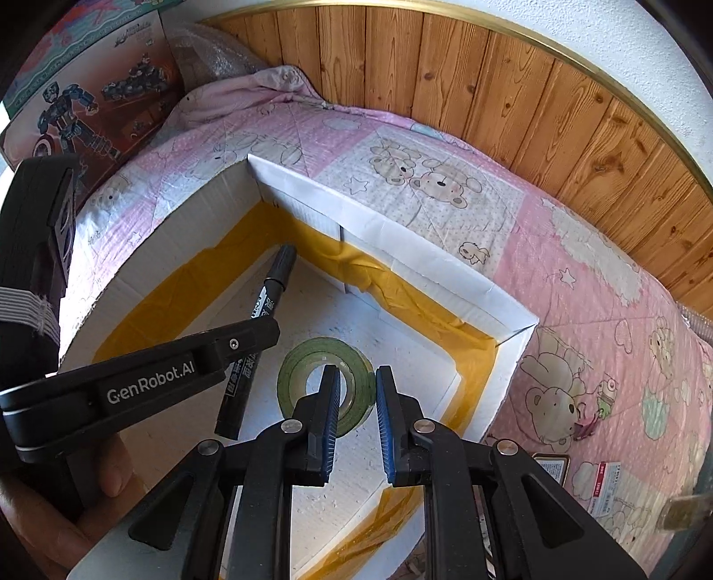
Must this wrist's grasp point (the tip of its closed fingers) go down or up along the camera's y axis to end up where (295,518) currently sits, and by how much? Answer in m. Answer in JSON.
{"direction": "down", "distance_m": 0.144}

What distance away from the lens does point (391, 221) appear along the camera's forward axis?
140 mm

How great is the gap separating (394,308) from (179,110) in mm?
604

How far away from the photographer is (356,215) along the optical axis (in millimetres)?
149

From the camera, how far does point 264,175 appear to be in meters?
0.18

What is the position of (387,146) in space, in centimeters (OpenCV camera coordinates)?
(4.6, -22.9, 35.7)

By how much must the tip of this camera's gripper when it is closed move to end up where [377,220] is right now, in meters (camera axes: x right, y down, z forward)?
(0.010, -0.081, 0.013)

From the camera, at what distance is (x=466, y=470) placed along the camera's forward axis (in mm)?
57

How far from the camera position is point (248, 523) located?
4.1cm

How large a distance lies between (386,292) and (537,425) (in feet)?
0.64

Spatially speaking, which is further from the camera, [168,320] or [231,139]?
[231,139]

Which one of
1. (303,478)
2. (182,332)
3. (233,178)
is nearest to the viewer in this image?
(303,478)

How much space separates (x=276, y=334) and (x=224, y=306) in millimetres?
129

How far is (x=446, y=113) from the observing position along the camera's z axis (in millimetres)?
335

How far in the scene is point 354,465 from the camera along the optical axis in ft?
0.64

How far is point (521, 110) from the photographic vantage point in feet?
0.85

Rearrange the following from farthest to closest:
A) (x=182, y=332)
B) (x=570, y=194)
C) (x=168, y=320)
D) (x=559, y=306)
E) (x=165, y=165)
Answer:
(x=165, y=165) > (x=570, y=194) > (x=559, y=306) > (x=182, y=332) > (x=168, y=320)

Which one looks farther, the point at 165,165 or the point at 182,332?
the point at 165,165

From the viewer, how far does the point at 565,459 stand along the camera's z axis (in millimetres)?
183

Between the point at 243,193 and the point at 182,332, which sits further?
the point at 182,332

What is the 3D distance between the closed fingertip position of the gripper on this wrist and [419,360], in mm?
112

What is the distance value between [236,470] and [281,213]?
0.639 ft

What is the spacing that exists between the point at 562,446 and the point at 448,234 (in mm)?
263

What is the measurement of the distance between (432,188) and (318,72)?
321 millimetres

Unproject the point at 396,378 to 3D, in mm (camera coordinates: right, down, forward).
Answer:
(34, 62, 220)

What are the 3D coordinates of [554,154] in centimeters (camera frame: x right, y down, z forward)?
(29.2, -21.7, 28.1)

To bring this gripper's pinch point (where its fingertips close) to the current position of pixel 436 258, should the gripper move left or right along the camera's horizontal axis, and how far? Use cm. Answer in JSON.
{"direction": "right", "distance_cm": 4.0}
